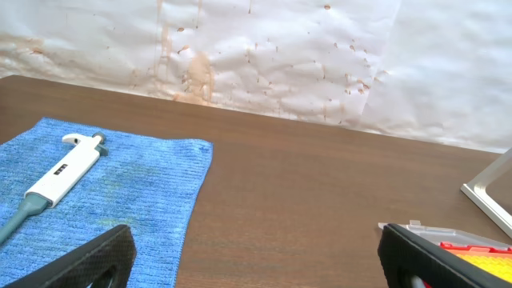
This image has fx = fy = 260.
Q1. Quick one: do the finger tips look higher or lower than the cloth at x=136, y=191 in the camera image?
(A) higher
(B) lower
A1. (B) lower

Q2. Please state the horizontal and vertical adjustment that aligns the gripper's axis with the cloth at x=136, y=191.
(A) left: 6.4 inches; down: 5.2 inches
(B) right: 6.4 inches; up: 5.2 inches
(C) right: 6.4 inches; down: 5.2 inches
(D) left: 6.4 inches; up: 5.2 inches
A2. (A) left: 6.4 inches; down: 5.2 inches

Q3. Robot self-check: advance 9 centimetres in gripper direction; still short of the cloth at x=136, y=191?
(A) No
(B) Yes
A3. (B) Yes

